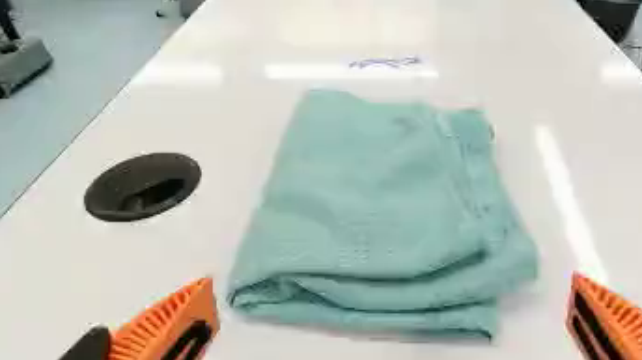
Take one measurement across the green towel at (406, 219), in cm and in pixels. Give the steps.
True span ≈ 17.5 cm
Edges: (261, 200), (529, 236)
Apparent span = √((529 - 261)² + (236 - 200)²) = 270 px
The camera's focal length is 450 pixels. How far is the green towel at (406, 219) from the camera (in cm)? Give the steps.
Depth = focal length × true span / apparent span = 450 × 17.5 / 270 = 29.2 cm
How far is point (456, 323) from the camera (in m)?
0.23
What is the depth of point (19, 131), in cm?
184.8
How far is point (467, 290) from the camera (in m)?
0.24
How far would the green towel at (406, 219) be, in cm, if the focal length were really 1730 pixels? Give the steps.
Depth = focal length × true span / apparent span = 1730 × 17.5 / 270 = 112.1 cm
